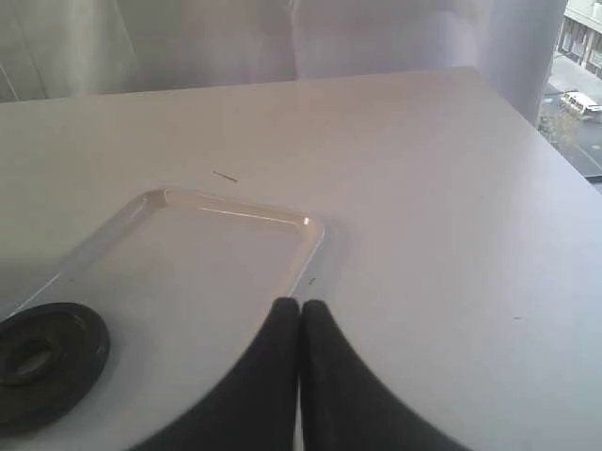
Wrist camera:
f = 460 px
**Question:** Tell me how to nudge the arm so it's aiming right at the plate at [43, 361].
**Answer:** Left by 16.8 cm and down by 13.5 cm

**Question:** How far in front of the tool tip does the plate at [43, 361] sit along the gripper's axis, ignoring sideways offset?
**Answer:** 15.6 cm

